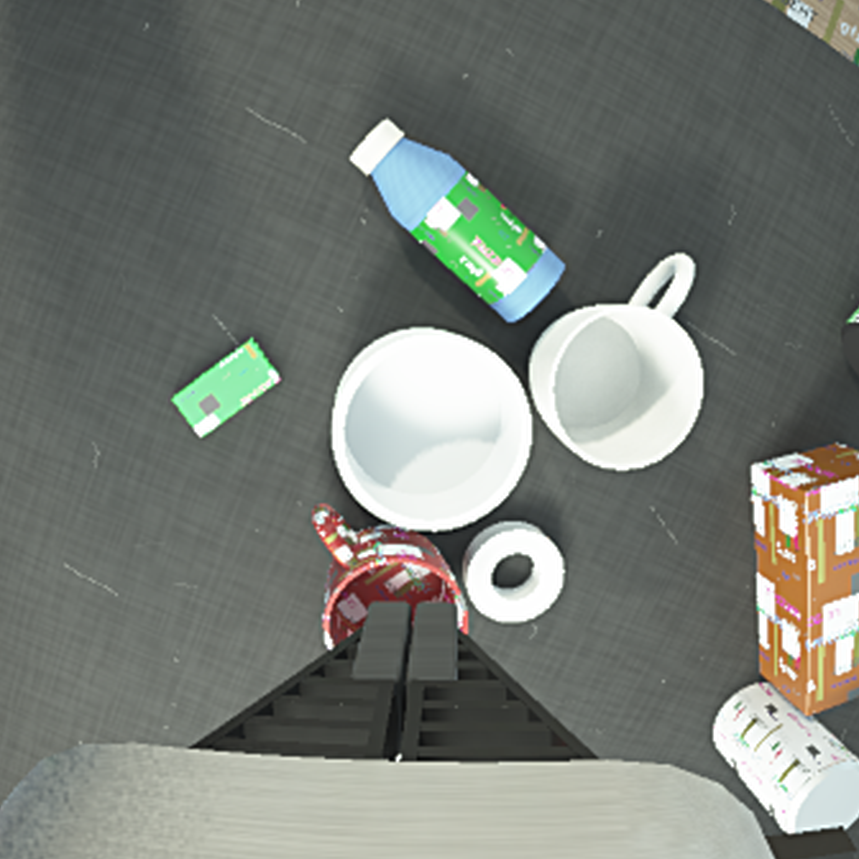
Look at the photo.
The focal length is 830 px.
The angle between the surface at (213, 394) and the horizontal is 0°.
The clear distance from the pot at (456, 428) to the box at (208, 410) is 3.4 centimeters.
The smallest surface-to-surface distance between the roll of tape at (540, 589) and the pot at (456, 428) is 3.0 centimeters.
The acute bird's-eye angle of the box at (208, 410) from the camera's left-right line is 35°.
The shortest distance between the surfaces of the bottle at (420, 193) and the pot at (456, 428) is 2.1 centimeters.
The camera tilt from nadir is 13°.
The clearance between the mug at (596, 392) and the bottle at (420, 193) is 1.8 centimeters.
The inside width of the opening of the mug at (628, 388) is 8.3 centimeters.
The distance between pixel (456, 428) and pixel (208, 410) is 14.5 centimeters.
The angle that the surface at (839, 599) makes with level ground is 0°.
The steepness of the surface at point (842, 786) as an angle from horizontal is 1°.
